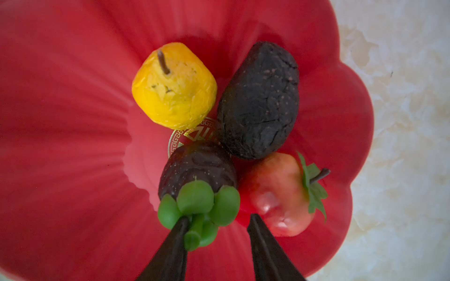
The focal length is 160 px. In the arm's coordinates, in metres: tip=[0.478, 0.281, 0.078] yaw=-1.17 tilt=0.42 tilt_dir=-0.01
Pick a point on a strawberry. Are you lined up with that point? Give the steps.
Strawberry: at (275, 195)
Spot straight below the gripper: (220, 225)
Error right in the picture ~ 0.041 m
Error up in the picture ~ 0.010 m
Picture right, in the arm's axes = (cos(yaw), sin(yaw)) = (cos(-1.17), sin(-1.17)) = (0.390, -0.921)
Picture up, in the arm's axes = (-sin(yaw), cos(yaw)) = (0.921, 0.390)
Move = error right * picture right + error up * picture up = 0.041 * (0.390, -0.921) + 0.010 * (0.921, 0.390) = (0.025, -0.034) m
Target = tip + move = (0.478, 0.281) + (0.025, -0.034) = (0.503, 0.247) m
Length of the move = sqrt(0.025**2 + (-0.034)**2) = 0.042 m
Lined up (within 0.02 m)? 0.042 >= 0.02, so no
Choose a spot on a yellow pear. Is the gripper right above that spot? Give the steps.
Yellow pear: at (173, 84)
Spot straight below the gripper: (220, 225)
Error right in the picture ~ -0.026 m
Error up in the picture ~ 0.075 m
Picture right, in the arm's axes = (cos(yaw), sin(yaw)) = (cos(-1.17), sin(-1.17)) = (0.390, -0.921)
Picture up, in the arm's axes = (-sin(yaw), cos(yaw)) = (0.921, 0.390)
Move = error right * picture right + error up * picture up = -0.026 * (0.390, -0.921) + 0.075 * (0.921, 0.390) = (0.059, 0.053) m
Target = tip + move = (0.478, 0.281) + (0.059, 0.053) = (0.537, 0.334) m
Length of the move = sqrt(0.059**2 + 0.053**2) = 0.079 m
Lined up (within 0.02 m)? 0.079 >= 0.02, so no
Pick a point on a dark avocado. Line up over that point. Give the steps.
Dark avocado: at (259, 100)
Spot straight below the gripper: (220, 225)
Error right in the picture ~ 0.024 m
Error up in the picture ~ 0.070 m
Picture right, in the arm's axes = (cos(yaw), sin(yaw)) = (cos(-1.17), sin(-1.17)) = (0.390, -0.921)
Picture up, in the arm's axes = (-sin(yaw), cos(yaw)) = (0.921, 0.390)
Move = error right * picture right + error up * picture up = 0.024 * (0.390, -0.921) + 0.070 * (0.921, 0.390) = (0.074, 0.005) m
Target = tip + move = (0.478, 0.281) + (0.074, 0.005) = (0.552, 0.286) m
Length of the move = sqrt(0.074**2 + 0.005**2) = 0.074 m
Lined up already (within 0.02 m)? 0.074 >= 0.02, so no
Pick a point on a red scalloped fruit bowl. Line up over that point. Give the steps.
Red scalloped fruit bowl: at (60, 121)
Spot straight below the gripper: (220, 225)
Error right in the picture ~ -0.100 m
Error up in the picture ~ 0.057 m
Picture right, in the arm's axes = (cos(yaw), sin(yaw)) = (cos(-1.17), sin(-1.17)) = (0.390, -0.921)
Picture up, in the arm's axes = (-sin(yaw), cos(yaw)) = (0.921, 0.390)
Move = error right * picture right + error up * picture up = -0.100 * (0.390, -0.921) + 0.057 * (0.921, 0.390) = (0.013, 0.114) m
Target = tip + move = (0.478, 0.281) + (0.013, 0.114) = (0.491, 0.395) m
Length of the move = sqrt(0.013**2 + 0.114**2) = 0.115 m
Lined up already (within 0.02 m)? 0.115 >= 0.02, so no
